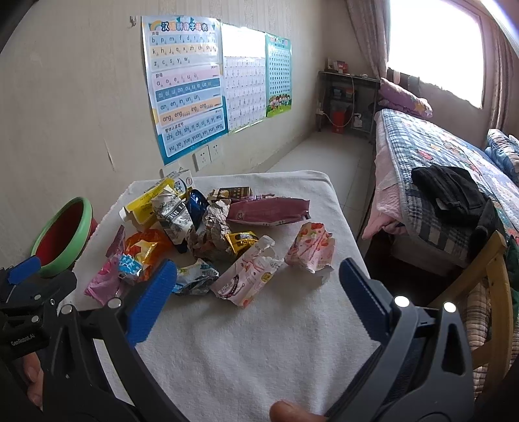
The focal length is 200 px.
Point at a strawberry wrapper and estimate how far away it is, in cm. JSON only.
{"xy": [311, 248], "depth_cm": 27.2}
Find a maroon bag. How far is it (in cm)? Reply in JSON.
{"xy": [267, 211], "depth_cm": 33.6}
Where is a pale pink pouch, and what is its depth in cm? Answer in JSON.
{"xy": [248, 278], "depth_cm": 24.2}
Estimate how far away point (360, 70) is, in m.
1.76
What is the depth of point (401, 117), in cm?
110.2
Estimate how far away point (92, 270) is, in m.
0.26
